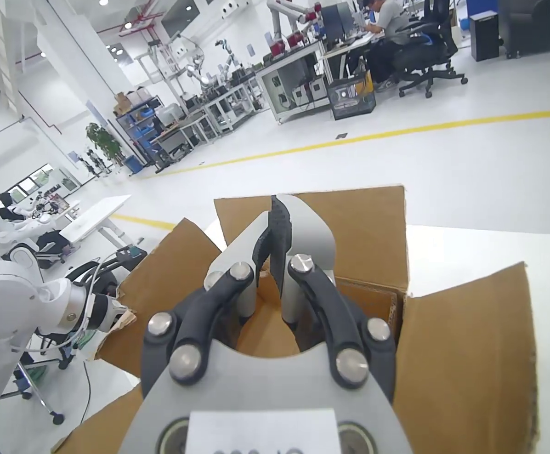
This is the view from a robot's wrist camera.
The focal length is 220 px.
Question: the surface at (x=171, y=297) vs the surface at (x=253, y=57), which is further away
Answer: The surface at (x=253, y=57)

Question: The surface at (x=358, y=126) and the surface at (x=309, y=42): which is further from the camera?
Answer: The surface at (x=309, y=42)

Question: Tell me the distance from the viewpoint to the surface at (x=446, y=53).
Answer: 194 cm

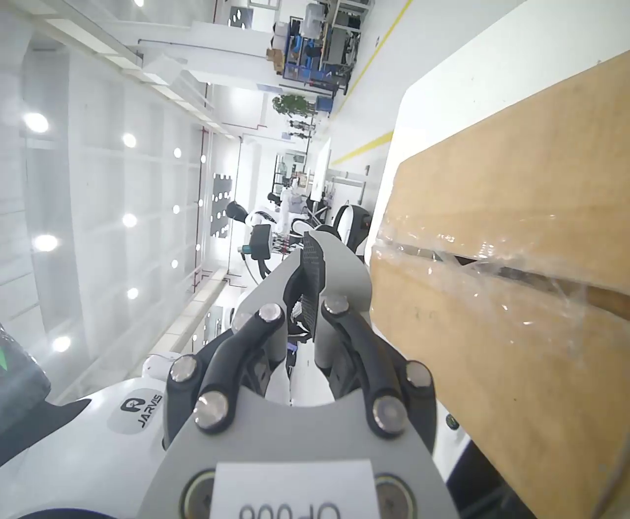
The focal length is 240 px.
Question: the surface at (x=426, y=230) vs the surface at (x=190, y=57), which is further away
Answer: The surface at (x=190, y=57)

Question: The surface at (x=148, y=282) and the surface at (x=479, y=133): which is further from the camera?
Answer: The surface at (x=148, y=282)

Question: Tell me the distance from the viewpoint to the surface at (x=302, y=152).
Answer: 673 cm

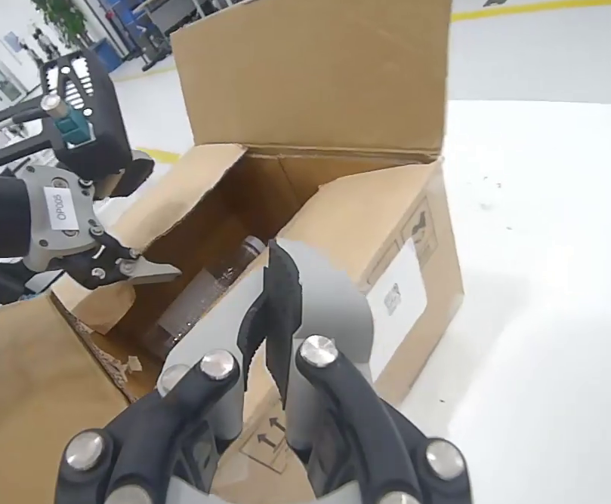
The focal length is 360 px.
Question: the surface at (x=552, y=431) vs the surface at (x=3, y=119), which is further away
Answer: The surface at (x=552, y=431)

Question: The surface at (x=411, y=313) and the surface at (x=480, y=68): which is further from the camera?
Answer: The surface at (x=480, y=68)

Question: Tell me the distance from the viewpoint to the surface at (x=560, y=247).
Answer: 34 cm

